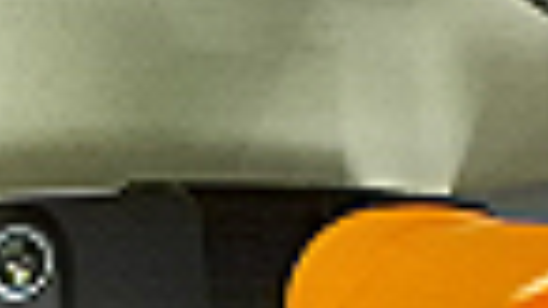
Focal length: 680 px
[request] The point at (281, 18) is further than the point at (86, 221) by how much, in inches?
[reply] Roughly 19.6 in.
[request] What's the depth to the point at (26, 123), in inches?
[reply] About 32.0 in.
[request] The point at (101, 41) — depth, in inches?
[reply] Roughly 34.7 in.
[request] Which is closer to where the photo was taken from, the point at (153, 78) or the point at (341, 78)?
[reply] Pretty sure it's the point at (153, 78).
[request] need distance the point at (281, 18) to the point at (153, 78)
Answer in inches.
[reply] About 9.7 in apart.
